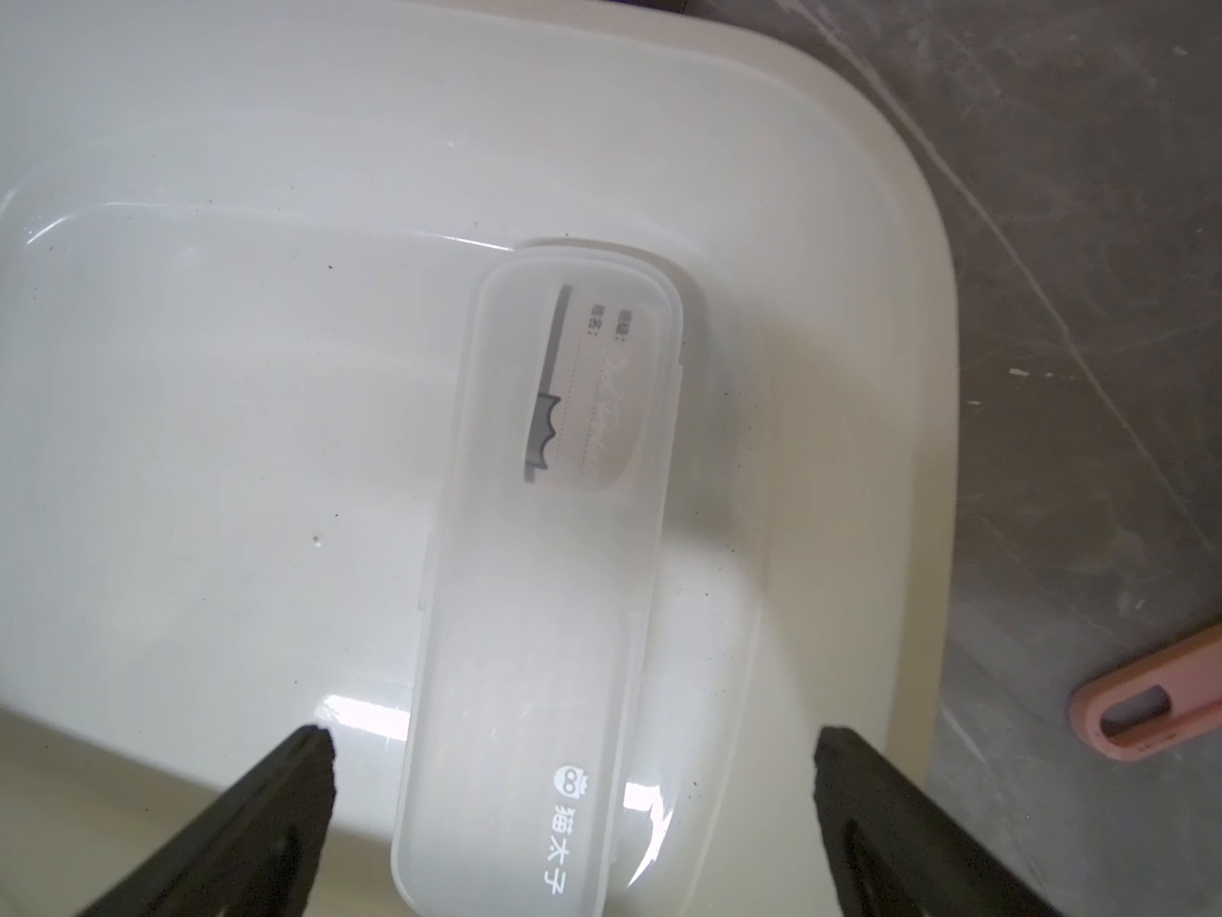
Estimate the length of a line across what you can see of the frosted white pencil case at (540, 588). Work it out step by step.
Physical size ~ 7.7 cm
Endpoints: (426, 571), (651, 606)
Size in pixels = sqrt((651 - 426)**2 + (606 - 571)**2) = 228 px
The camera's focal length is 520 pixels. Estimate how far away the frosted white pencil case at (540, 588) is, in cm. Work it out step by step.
Depth = focal length * physical size / size in pixels = 520 * 7.7 / 228 = 17.6 cm
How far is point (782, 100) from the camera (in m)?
0.112
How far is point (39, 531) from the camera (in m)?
0.210
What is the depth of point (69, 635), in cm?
20.7
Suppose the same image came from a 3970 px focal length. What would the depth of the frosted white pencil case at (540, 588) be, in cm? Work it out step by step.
Depth = focal length * physical size / size in pixels = 3970 * 7.7 / 228 = 134.1 cm
